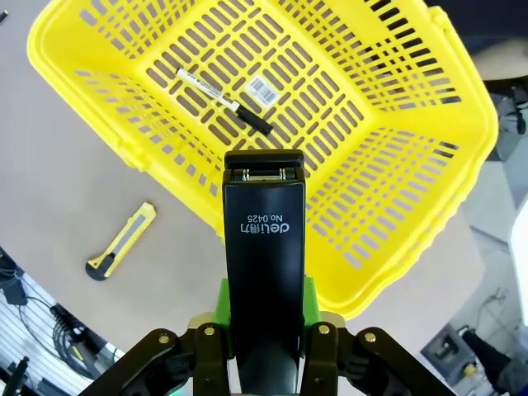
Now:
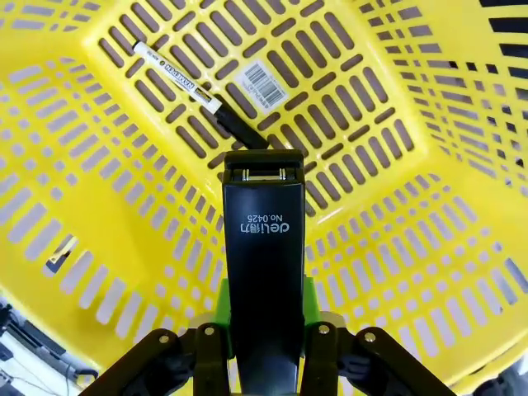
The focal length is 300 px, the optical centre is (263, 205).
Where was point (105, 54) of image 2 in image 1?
[152, 79]
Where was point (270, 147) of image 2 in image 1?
[272, 131]
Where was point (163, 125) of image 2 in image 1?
[199, 125]
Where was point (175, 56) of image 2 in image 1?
[204, 77]
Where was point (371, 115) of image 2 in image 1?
[331, 100]
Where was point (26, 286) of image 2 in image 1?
[169, 164]
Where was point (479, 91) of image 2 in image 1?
[387, 56]
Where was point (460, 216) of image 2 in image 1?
[404, 137]
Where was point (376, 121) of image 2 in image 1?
[335, 104]
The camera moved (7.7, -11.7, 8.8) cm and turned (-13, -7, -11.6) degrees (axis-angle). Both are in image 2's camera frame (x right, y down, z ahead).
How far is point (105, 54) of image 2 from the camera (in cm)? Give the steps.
In image 1: (152, 79)
Lens distortion: too large to triangulate
Depth ≈ 20.6 cm
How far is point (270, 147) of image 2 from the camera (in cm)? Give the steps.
In image 1: (272, 131)
Lens distortion: small
With the camera's turn undone = (272, 131) rotated by (13, 7, 11.6) degrees = (335, 59)
Disparity in y = 59 − 147 = -88 px
Pixels from centre = 59 − 205 = -146 px
Depth = (focal length × move down − pixels from centre × move ahead) ÷ disparity = (300 × (-11.7) − (-146) × 8.8) ÷ (-88) = (-3510 − (-1284.8)) ÷ (-88) = -2225.2 ÷ (-88) = 25.3 cm
